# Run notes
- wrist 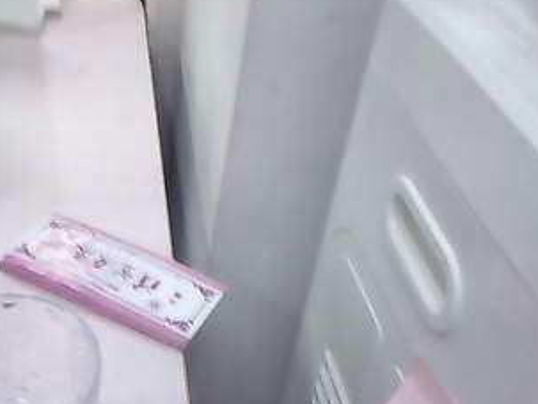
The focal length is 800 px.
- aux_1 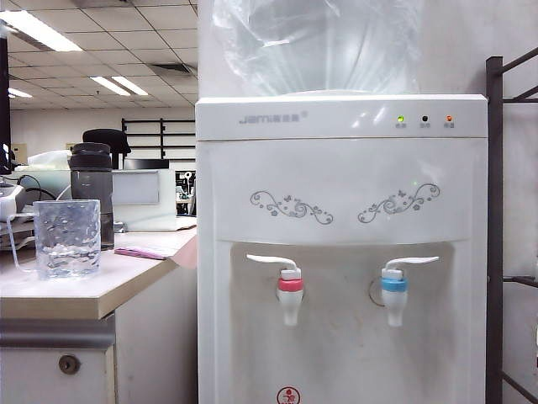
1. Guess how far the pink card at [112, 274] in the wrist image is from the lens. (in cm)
50.4cm
